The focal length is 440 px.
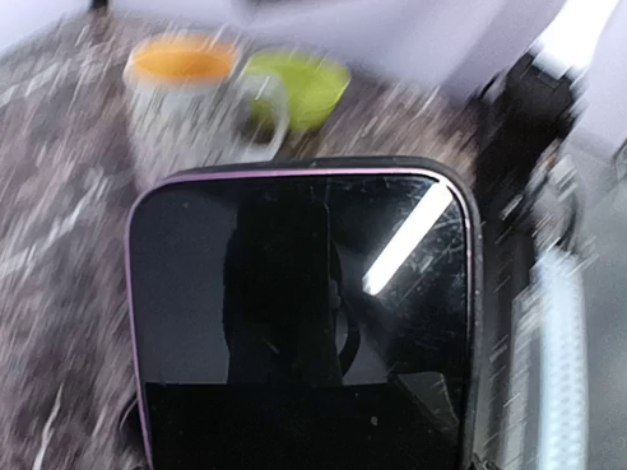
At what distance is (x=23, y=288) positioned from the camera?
0.28 meters

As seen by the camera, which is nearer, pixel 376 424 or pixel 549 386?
pixel 376 424

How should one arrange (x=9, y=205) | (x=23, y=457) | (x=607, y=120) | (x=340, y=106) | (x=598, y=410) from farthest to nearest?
(x=607, y=120)
(x=340, y=106)
(x=9, y=205)
(x=598, y=410)
(x=23, y=457)

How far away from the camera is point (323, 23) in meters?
0.67

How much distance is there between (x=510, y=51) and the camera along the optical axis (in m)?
0.60

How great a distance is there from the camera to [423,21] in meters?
0.61

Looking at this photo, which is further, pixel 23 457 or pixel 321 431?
pixel 23 457

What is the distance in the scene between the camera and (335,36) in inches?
26.78

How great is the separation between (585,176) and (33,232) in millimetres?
679

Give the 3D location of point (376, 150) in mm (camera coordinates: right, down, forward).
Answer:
(70, -94, 478)

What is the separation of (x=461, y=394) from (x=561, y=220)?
459mm

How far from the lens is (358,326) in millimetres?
85

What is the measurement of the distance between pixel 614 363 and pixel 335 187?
392 millimetres

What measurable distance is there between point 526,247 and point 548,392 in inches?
6.39

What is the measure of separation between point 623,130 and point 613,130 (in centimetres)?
1.9

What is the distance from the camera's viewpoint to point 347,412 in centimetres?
8.4

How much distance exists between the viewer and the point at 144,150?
328 mm

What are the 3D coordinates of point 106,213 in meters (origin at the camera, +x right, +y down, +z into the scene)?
(-0.177, -0.020, 0.347)

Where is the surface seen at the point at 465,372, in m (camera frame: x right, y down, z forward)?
(0.032, 0.028, 0.084)

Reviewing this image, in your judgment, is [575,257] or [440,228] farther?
[575,257]

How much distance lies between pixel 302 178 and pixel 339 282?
0.02 meters

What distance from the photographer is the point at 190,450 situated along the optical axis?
0.08 metres

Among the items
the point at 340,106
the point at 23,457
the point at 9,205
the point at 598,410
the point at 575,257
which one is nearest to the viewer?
the point at 23,457
